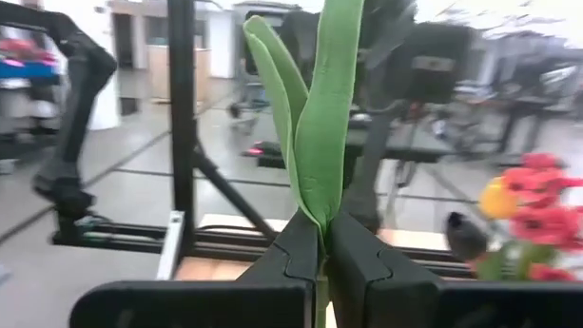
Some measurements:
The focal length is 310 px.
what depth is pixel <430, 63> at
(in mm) 250 millimeters
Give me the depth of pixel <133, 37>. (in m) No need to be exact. 4.74 meters
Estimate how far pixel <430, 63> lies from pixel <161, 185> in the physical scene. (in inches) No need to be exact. 111 inches
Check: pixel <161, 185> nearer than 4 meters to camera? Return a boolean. true
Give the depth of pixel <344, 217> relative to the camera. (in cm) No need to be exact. 9 centimeters
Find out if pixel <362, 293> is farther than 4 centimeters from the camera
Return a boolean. true
